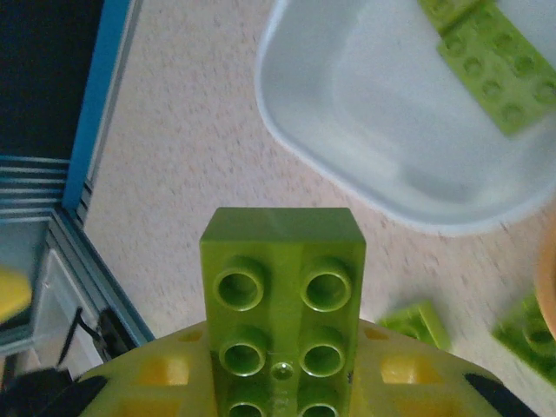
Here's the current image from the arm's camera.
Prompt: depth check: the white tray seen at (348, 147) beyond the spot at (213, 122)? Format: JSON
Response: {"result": false}

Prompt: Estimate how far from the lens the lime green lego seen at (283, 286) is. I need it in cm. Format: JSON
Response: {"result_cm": 6.7}

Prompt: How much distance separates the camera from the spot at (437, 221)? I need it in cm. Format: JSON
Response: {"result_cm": 14.7}

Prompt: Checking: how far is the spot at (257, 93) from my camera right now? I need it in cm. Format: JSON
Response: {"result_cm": 19.9}

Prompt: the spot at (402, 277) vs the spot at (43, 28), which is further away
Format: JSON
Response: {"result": "spot at (43, 28)"}

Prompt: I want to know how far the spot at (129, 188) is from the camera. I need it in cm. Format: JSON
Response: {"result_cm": 41.3}

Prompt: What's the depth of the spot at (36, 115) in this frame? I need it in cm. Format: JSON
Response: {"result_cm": 47.2}

